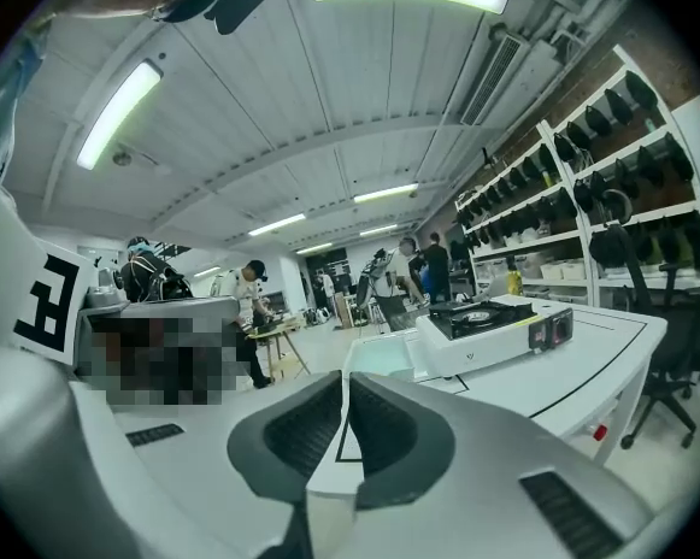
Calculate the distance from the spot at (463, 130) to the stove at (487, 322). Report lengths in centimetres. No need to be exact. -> About 340 centimetres.
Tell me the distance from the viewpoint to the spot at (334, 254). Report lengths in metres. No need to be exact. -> About 5.23 metres.
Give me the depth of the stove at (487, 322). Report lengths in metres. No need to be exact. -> Around 0.38 metres.
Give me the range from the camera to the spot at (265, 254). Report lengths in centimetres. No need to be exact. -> Somewhere near 517 centimetres.
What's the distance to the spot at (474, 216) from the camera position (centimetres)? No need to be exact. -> The camera is 254 centimetres from the spot at (474, 216).
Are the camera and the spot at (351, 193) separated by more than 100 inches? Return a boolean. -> true
